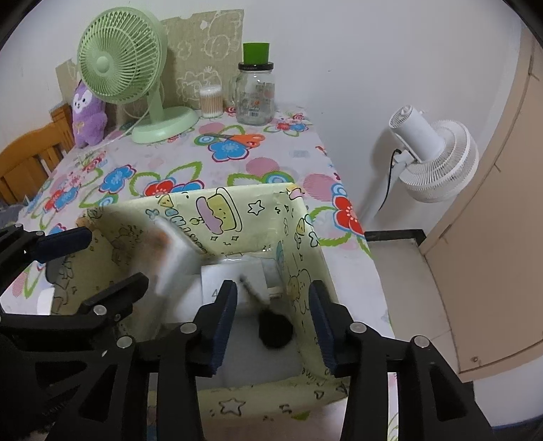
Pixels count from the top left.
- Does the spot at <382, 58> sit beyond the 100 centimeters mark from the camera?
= No
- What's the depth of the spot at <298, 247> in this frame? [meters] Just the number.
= 0.150
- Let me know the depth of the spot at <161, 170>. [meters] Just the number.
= 0.335
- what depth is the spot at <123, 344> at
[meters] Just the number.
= 0.058
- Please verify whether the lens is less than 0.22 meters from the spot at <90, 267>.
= Yes
